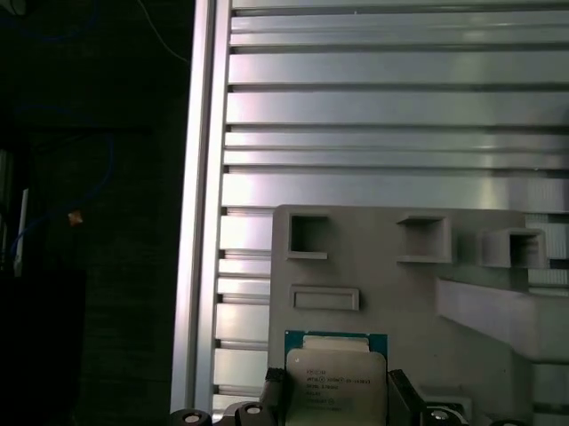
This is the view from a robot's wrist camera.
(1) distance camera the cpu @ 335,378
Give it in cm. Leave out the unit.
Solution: 13.1
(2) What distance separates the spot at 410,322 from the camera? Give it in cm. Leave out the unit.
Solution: 29.5
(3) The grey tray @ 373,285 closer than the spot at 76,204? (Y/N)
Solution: Y
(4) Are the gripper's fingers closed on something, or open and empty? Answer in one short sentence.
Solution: The fingers are closed on a square processor.
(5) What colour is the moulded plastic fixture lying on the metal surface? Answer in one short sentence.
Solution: The fixture is grey.
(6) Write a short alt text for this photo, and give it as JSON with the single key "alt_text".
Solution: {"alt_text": "A gripper at the bottom of the view holds a computer chip above a moulded fixture on a ridged metal surface."}
